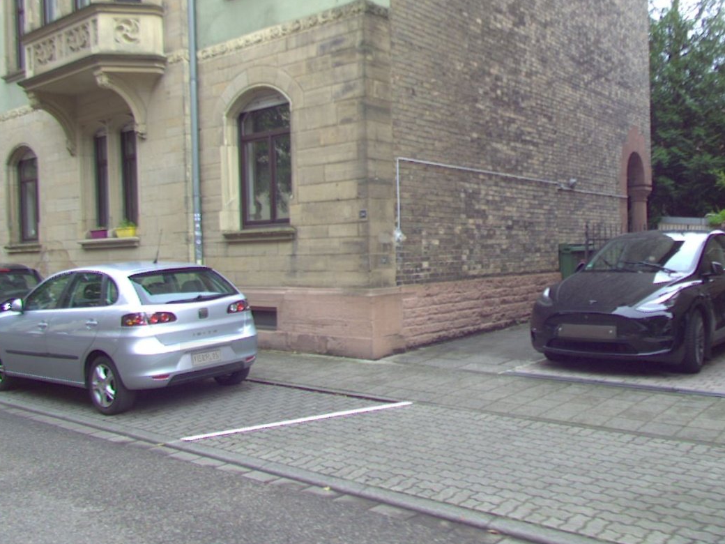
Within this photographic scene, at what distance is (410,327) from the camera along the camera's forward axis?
9607 millimetres

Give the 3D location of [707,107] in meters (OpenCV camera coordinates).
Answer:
(11.99, -5.55, 22.80)

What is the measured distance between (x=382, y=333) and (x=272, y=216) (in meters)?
2.84

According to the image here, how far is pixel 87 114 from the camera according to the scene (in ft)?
44.2

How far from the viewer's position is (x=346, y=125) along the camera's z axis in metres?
9.30

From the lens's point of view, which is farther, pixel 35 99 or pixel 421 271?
pixel 35 99

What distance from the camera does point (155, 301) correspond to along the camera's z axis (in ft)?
23.1

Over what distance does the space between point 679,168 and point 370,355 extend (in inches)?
731

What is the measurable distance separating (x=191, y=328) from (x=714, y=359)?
5.86 metres

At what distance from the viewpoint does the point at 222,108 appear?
437 inches

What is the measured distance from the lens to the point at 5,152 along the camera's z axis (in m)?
16.5

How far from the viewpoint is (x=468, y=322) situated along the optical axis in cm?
1065

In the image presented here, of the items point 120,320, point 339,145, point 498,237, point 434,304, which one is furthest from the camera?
point 498,237

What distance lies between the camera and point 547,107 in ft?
41.6

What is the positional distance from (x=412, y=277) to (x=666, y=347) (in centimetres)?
381

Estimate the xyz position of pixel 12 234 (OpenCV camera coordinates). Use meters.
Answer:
(-7.70, -0.82, 16.57)

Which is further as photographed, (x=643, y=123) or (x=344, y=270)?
(x=643, y=123)

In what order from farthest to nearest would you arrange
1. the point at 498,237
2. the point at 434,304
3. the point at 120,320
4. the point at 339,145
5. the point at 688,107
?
the point at 688,107, the point at 498,237, the point at 434,304, the point at 339,145, the point at 120,320

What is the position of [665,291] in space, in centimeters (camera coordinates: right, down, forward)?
(333, 22, 731)

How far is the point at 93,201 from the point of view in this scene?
13895mm

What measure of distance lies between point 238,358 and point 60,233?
827 cm

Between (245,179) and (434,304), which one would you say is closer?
(434,304)

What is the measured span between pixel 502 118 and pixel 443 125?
5.58ft
